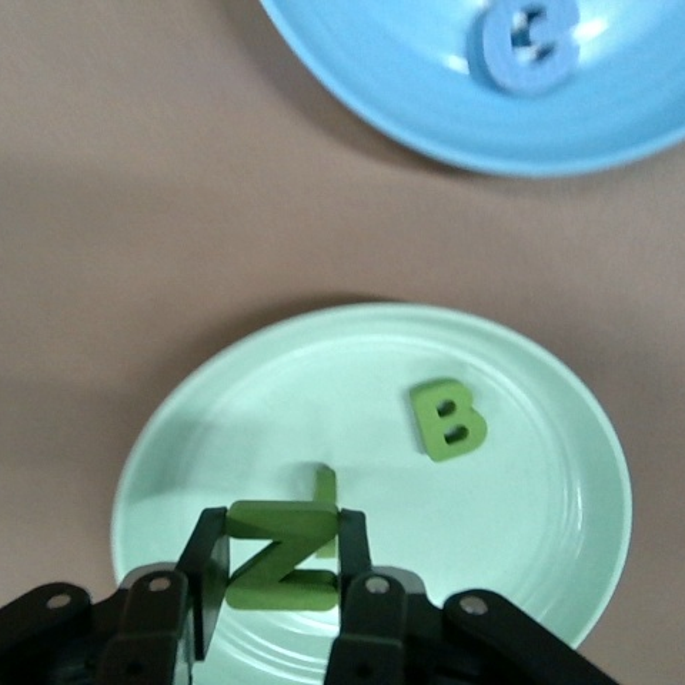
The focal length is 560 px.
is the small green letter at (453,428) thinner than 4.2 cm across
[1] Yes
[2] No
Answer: [1]
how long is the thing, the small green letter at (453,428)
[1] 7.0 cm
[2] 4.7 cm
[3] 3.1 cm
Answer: [3]
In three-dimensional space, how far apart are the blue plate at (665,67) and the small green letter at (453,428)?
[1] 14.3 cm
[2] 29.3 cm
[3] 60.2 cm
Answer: [1]
